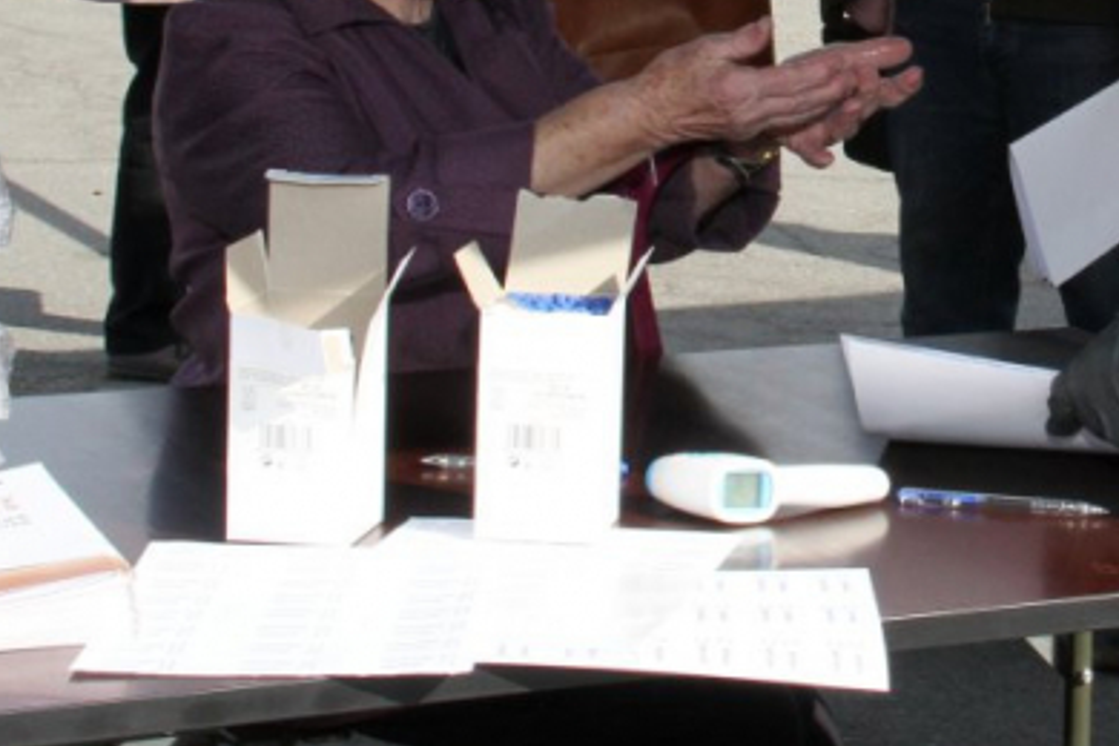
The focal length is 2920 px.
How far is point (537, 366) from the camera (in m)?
2.30
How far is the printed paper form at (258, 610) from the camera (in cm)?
218.4
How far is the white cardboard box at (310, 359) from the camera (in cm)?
229.9
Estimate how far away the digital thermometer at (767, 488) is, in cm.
247.1
